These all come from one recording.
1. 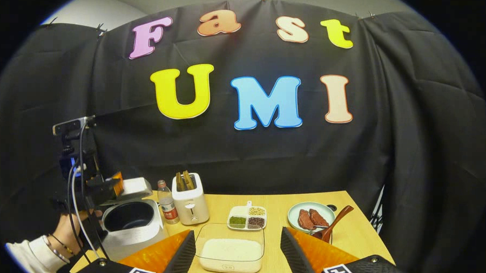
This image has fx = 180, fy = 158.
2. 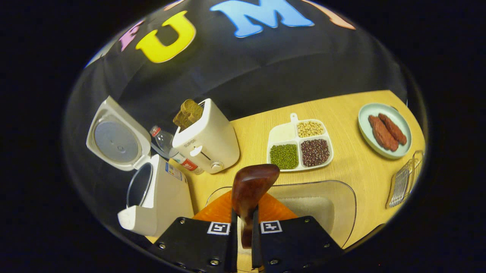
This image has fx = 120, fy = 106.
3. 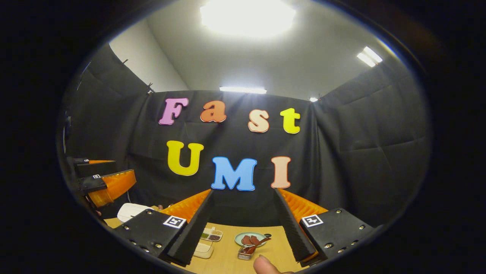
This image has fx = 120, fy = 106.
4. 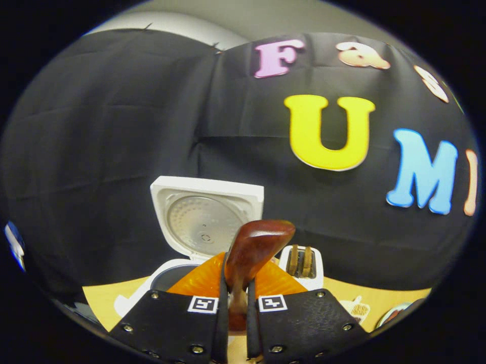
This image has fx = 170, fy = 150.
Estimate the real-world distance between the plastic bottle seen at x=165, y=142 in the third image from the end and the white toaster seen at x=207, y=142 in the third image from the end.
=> 5 in
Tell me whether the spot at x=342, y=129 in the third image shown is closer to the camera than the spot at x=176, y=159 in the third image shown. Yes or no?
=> Yes
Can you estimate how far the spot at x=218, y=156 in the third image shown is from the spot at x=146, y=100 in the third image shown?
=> 44 in
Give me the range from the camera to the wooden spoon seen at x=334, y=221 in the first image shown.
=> 17 in
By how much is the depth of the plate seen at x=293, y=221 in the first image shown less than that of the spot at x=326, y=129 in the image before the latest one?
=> 10 in
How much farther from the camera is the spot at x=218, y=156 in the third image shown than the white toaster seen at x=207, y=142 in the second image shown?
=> 27 in
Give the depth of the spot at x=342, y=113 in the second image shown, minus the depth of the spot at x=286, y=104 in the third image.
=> -34 in
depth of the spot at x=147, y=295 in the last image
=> 2 in
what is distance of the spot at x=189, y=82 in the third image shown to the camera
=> 111 in
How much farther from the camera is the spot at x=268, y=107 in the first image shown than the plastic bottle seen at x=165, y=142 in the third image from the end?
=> 23 in
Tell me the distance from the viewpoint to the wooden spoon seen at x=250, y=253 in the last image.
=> 3 in
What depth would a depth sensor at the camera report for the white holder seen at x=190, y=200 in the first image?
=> 23 in
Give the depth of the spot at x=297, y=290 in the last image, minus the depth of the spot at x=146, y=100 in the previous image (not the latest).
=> -36 in
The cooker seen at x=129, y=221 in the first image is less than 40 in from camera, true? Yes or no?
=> Yes
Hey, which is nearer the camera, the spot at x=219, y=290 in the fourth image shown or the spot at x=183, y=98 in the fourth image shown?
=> The spot at x=219, y=290 in the fourth image shown
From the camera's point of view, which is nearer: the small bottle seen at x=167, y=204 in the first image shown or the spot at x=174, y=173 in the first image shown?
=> The small bottle seen at x=167, y=204 in the first image shown
